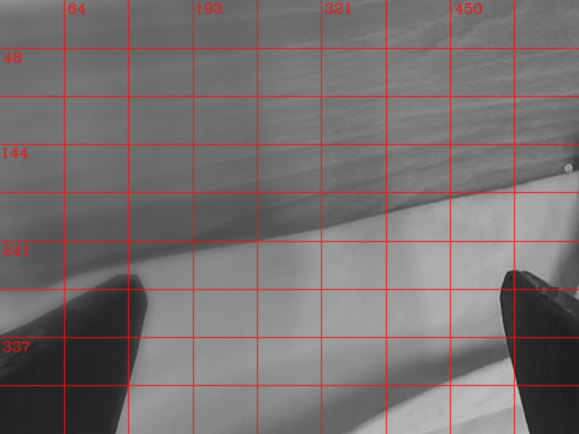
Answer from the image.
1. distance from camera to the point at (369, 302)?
25.6 cm.
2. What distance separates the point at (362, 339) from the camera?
25.3 cm.
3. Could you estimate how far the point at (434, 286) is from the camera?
25.9 cm.
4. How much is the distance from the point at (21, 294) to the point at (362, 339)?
13.6 cm.
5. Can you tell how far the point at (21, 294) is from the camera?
24.9 cm.
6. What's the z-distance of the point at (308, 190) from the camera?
26.7 cm.
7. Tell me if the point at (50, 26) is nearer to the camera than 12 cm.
Nope.
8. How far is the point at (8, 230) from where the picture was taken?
25.4 cm.
